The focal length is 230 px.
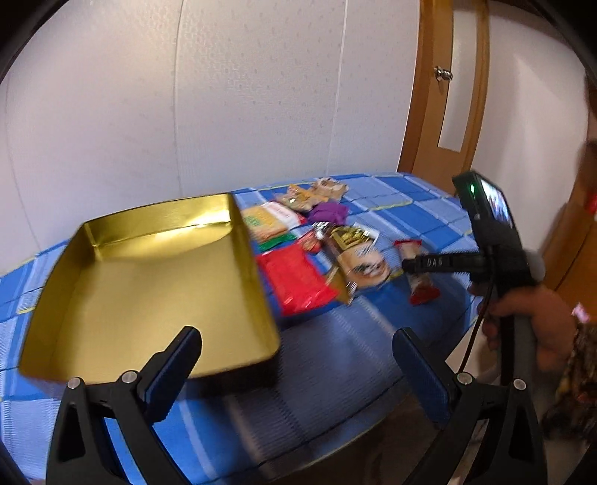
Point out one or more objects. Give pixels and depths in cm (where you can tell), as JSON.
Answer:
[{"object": "metal knob", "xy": [443, 73]}, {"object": "white textured wall", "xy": [224, 93], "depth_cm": 35.1}, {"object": "wooden door", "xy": [444, 93], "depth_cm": 67.6}]

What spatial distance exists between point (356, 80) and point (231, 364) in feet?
2.259

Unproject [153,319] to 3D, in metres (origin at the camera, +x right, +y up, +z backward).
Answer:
(-0.153, -0.064, -0.203)

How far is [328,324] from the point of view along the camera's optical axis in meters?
0.227

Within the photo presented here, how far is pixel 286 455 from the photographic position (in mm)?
126

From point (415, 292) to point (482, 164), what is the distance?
1.661 meters

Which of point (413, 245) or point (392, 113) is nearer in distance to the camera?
point (413, 245)

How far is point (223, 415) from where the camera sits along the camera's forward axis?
14.5 centimetres

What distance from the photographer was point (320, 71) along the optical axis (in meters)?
0.414

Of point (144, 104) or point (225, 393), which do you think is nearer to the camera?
point (225, 393)

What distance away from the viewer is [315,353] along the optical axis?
200 mm

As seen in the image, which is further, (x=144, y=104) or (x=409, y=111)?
(x=409, y=111)

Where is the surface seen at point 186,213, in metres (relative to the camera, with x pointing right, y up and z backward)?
(-0.172, 0.070, -0.320)

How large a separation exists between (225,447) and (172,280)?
0.197m

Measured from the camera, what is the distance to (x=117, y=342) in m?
0.172

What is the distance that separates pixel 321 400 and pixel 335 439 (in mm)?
38

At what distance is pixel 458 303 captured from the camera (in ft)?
0.860

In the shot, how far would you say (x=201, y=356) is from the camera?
183 millimetres
